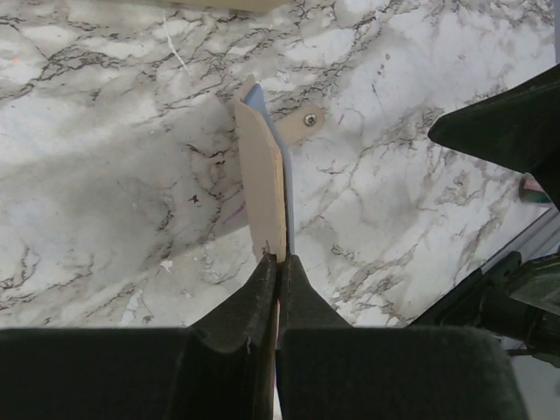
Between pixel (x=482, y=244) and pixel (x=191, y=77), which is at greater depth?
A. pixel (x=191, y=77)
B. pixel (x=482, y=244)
B.
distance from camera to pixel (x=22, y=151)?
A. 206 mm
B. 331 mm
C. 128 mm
A.
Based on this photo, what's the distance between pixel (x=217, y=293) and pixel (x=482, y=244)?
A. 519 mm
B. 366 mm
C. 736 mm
B.
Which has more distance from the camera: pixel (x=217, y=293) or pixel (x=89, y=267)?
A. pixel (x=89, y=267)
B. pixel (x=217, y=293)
B.
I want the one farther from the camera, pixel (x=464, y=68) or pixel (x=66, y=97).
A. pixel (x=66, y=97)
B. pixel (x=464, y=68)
B.
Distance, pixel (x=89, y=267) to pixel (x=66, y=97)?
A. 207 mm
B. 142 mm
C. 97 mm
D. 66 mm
C.
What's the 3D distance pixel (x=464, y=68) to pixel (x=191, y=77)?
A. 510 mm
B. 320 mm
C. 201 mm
B.
